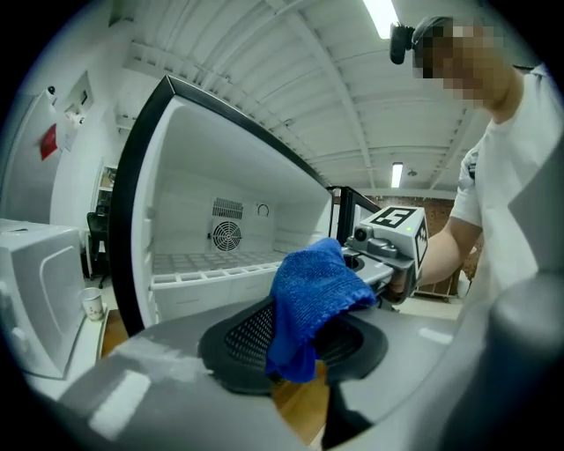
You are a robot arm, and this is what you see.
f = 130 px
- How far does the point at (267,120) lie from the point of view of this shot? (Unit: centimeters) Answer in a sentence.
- From the lens, the point at (267,120) is about 192.4 centimeters away.
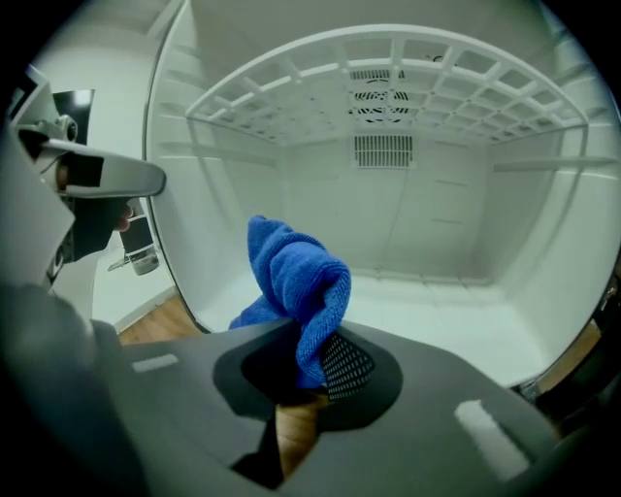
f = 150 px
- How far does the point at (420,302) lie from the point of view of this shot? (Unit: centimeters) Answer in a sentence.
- From the lens, the point at (420,302) is about 14.1 centimeters away.
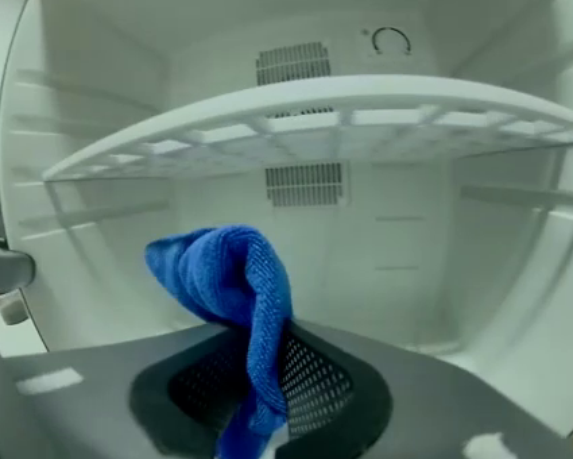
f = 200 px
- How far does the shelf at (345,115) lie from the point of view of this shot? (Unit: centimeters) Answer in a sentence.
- From the lens, the shelf at (345,115) is about 7.2 centimeters away.
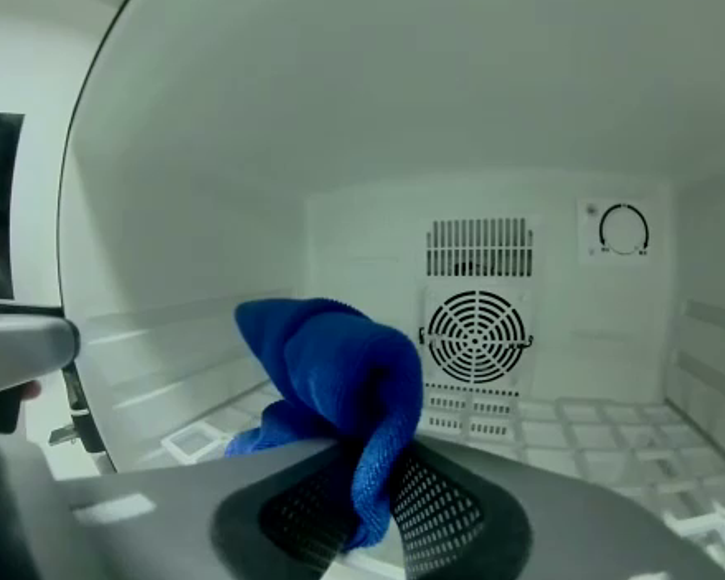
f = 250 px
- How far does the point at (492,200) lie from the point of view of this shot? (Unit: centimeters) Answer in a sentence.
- From the lens, the point at (492,200) is about 18.2 centimeters away.
